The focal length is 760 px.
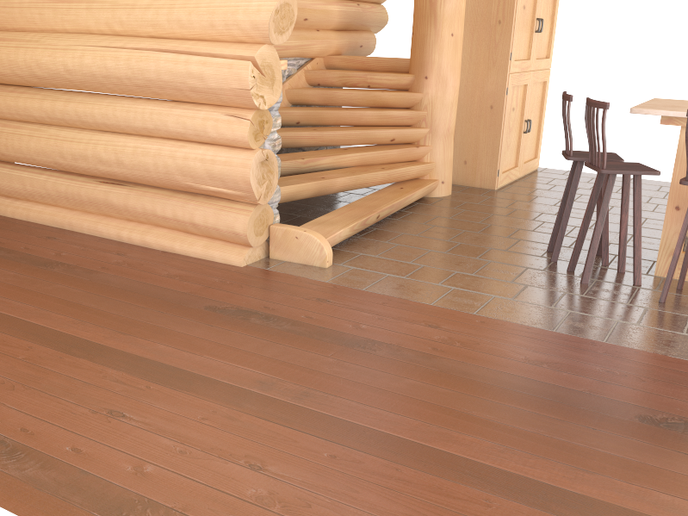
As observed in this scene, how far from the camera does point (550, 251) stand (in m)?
6.57

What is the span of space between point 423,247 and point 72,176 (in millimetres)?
3139

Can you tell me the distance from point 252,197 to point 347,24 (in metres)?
4.05

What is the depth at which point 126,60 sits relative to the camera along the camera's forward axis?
19.1 feet

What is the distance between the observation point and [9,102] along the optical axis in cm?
669

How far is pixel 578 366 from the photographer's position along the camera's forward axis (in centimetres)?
430

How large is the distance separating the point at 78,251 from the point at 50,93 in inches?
59.9

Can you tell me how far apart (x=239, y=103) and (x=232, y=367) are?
2.27m

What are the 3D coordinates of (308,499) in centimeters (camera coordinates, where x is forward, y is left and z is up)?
(296, 14, -94)

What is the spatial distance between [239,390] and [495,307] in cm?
209

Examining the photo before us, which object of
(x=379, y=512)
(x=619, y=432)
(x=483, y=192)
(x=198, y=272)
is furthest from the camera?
(x=483, y=192)

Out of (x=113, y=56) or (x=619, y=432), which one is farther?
(x=113, y=56)

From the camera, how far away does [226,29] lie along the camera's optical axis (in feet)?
18.1

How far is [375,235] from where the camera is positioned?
6.86 meters

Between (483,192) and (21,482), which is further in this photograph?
(483,192)

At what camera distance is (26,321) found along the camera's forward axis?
15.0 ft

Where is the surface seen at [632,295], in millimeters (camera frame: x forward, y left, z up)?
(5550, -2059, -267)

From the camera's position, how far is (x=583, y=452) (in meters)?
3.40

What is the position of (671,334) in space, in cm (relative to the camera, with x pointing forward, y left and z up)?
(484, -203, -48)

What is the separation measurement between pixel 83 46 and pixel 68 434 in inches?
148

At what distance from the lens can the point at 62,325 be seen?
4.54m

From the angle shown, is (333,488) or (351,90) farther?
(351,90)

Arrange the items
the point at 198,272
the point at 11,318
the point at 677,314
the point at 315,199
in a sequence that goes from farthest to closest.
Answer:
1. the point at 315,199
2. the point at 198,272
3. the point at 677,314
4. the point at 11,318
